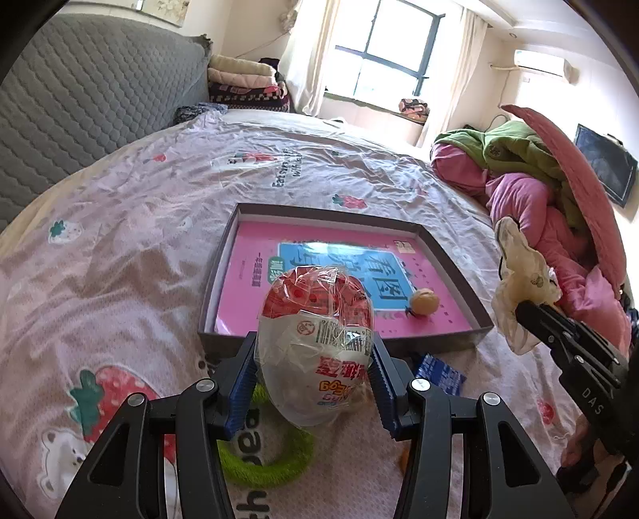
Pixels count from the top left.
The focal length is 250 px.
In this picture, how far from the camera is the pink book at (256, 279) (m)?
0.263 metres
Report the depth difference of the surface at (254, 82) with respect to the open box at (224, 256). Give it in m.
1.064 metres
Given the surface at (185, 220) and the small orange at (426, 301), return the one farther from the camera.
the surface at (185, 220)
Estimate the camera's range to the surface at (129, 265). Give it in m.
0.225 metres
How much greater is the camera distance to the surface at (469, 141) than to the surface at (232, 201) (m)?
0.413 metres
